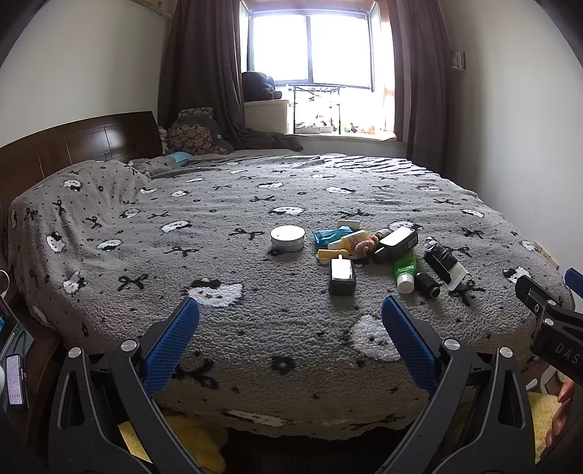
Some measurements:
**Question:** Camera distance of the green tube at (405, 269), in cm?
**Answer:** roughly 34.0 cm

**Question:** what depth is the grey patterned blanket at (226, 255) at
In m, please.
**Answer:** roughly 0.426 m

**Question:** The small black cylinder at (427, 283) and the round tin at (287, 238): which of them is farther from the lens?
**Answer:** the round tin

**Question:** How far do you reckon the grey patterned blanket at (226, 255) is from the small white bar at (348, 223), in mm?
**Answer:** roughly 278 mm

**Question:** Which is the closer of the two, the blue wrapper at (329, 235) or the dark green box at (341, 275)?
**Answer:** the dark green box

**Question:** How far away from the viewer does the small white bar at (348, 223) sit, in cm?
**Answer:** roughly 50.4 cm

